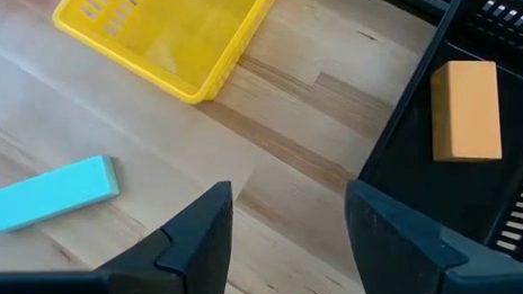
One statement says the orange block @ <466, 100> is right of the image centre; another says it is left. Which should be accepted, the first or the second? Answer: the first
Would a person facing the camera see the orange block @ <466, 100> to the left of the teal block @ <77, 185>? Answer: yes
If the gripper was sweeping leftward in the camera view to line up with the teal block @ <77, 185> and stopped now, which describes its error, stopped short or overshot? Answer: stopped short
